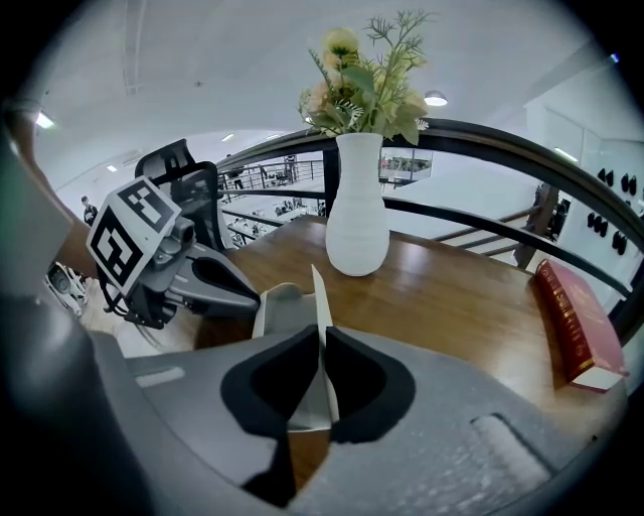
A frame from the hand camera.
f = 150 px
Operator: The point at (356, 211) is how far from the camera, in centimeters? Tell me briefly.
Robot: In this image, the depth of the point at (356, 211) is roughly 19.1 centimeters.
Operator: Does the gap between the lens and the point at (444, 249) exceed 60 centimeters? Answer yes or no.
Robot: No
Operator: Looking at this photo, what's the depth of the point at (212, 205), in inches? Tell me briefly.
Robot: The range from the camera to the point at (212, 205) is 24.3 inches.
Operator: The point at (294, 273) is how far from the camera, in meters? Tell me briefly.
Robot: The point at (294, 273) lies at roughly 0.265 meters from the camera.
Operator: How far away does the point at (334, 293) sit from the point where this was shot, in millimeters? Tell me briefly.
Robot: Looking through the camera, the point at (334, 293) is about 220 millimeters away.
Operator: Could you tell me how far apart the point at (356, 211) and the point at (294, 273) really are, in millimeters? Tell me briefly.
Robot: The real-world distance between the point at (356, 211) and the point at (294, 273) is approximately 150 millimeters.
